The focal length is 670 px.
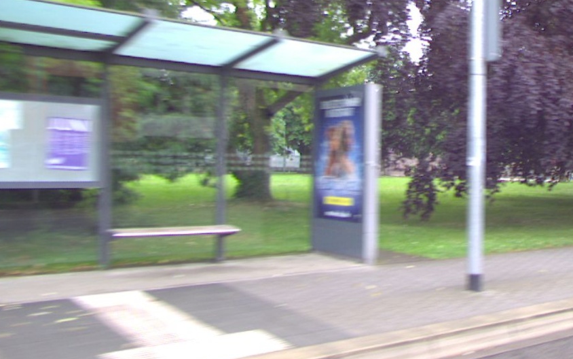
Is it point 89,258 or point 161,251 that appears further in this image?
point 161,251

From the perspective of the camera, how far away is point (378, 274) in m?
8.18

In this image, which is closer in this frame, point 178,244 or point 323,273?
point 323,273

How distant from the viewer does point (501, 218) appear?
16.4 m

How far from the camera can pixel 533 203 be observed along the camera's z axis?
22325 millimetres

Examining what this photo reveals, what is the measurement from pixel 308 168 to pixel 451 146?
192 inches

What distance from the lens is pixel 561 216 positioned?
16.7 m

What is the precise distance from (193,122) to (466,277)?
6.44 metres

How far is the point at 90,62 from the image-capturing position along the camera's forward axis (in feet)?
30.3

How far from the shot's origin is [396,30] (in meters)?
14.4

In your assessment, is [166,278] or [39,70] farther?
[39,70]

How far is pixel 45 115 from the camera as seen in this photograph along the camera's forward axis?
8420mm

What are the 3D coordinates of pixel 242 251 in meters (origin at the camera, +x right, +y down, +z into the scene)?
(-0.60, 1.00, 10.07)

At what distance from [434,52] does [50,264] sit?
9.52 meters

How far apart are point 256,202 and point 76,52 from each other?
11268 mm

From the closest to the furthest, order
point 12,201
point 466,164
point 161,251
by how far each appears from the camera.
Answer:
point 161,251 < point 12,201 < point 466,164

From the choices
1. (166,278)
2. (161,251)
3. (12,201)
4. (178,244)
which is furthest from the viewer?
(12,201)

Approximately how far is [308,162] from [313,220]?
847 millimetres

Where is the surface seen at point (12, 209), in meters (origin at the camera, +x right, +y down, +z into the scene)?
(-4.37, 0.46, 12.10)

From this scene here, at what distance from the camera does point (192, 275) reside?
26.8ft

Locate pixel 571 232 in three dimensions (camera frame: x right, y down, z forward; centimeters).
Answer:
(551, 101, 1237)

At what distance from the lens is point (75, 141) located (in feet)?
28.2

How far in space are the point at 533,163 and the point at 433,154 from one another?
2.31m
